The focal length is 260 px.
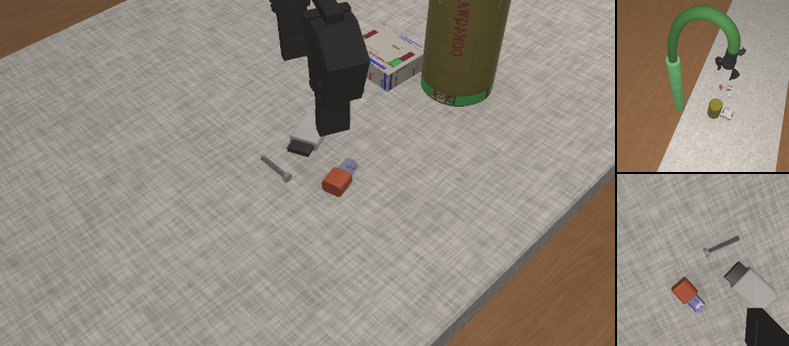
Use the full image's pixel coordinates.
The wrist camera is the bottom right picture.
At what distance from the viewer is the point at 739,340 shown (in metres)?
0.270

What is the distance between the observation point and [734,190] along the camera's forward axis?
0.236 meters

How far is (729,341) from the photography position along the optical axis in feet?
0.884

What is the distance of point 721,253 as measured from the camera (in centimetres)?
24.8

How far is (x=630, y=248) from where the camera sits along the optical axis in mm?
239

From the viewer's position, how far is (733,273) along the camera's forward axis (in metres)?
0.244

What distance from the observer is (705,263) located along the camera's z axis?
248 millimetres

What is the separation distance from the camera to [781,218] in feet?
0.805
